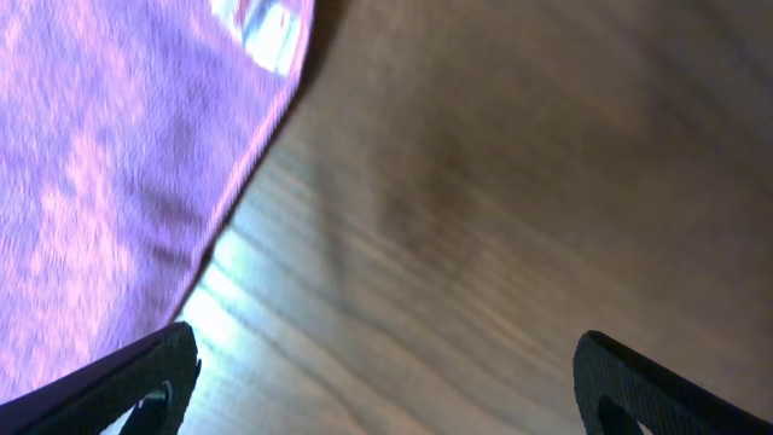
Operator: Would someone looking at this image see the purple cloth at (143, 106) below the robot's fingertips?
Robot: No.
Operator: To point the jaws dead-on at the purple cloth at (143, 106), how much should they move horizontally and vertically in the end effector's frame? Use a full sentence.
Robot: The sideways and vertical offset from the gripper's axis to the purple cloth at (143, 106) is 96 mm left and 46 mm up.
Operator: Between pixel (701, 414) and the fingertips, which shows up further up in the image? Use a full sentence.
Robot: In the image, the fingertips appear further up.
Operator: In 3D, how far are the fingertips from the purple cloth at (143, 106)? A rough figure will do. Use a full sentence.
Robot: The Euclidean distance from the gripper fingertips to the purple cloth is 137 mm.
